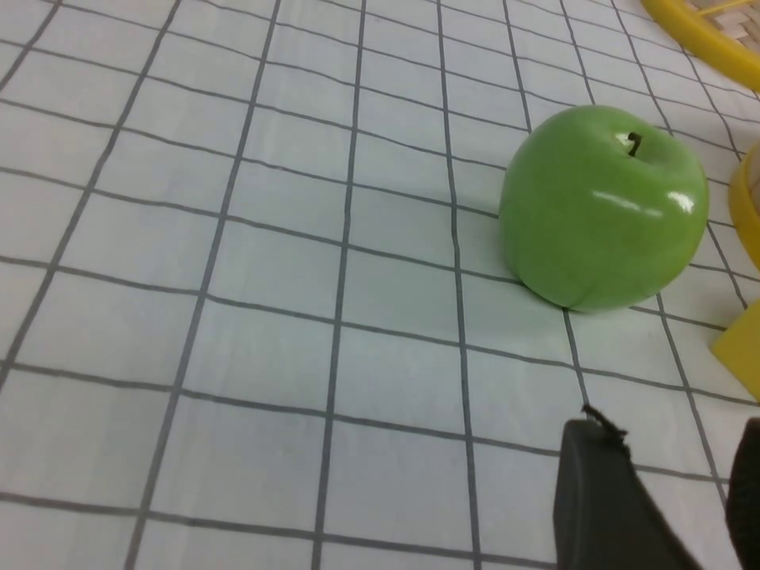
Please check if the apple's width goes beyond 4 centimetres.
yep
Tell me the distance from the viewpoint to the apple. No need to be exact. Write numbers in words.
twenty-five centimetres
